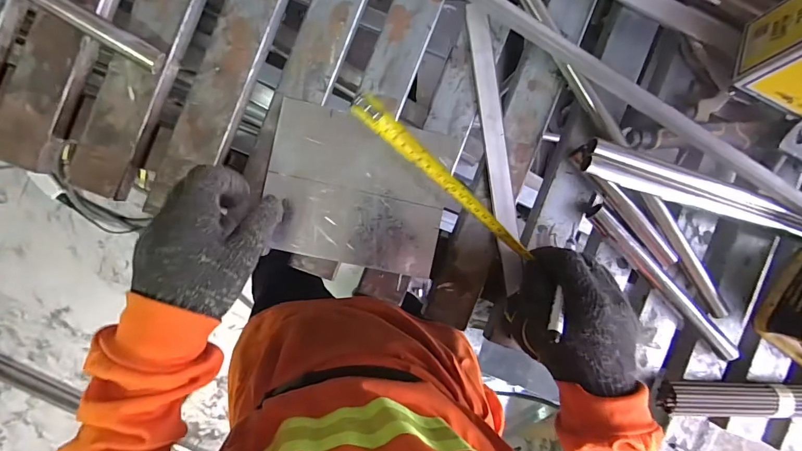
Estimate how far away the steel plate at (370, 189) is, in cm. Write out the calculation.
Edge pixels: (267, 161), (453, 203)
Physical size ≈ 19.8 cm
Size in the image = √((453 − 267)² + (203 − 161)²) = 191 px
Focal length ≈ 410 px
Depth = focal length × physical size / size in the image = 410 × 19.8 / 191 = 42.5 cm
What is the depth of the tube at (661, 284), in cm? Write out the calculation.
Edge pixels: (591, 208), (736, 358)
Physical size ≈ 22.9 cm
Size in the image = √((736 − 591)² + (358 − 208)²) = 209 px
Depth = focal length × physical size / size in the image = 410 × 22.9 / 209 = 44.9 cm
